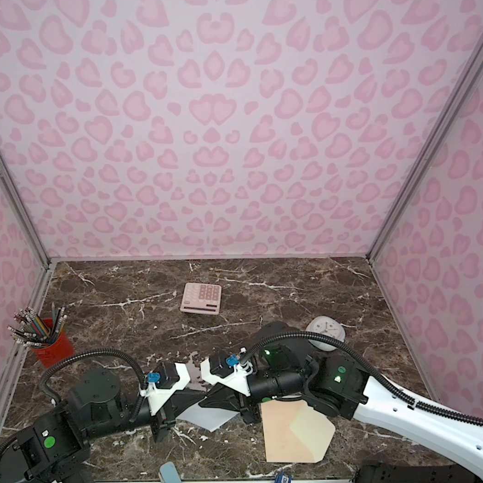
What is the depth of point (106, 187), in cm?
105.5
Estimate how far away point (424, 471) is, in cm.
56.1
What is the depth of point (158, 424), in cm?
53.4
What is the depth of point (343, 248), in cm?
125.4
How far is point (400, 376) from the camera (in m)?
0.94
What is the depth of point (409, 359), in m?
0.97
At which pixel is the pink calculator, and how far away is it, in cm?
(200, 298), 109.3 cm
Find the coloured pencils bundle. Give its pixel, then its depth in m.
(29, 328), 0.864 m
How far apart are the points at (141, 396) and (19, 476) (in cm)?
18.9
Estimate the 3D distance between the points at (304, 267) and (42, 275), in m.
0.94
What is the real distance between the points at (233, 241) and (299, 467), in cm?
72.3
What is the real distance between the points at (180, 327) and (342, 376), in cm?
59.7
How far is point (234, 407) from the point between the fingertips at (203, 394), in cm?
6.1
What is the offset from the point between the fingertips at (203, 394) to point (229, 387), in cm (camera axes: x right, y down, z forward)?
3.9, -3.0, -6.0
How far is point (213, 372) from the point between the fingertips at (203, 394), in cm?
10.0
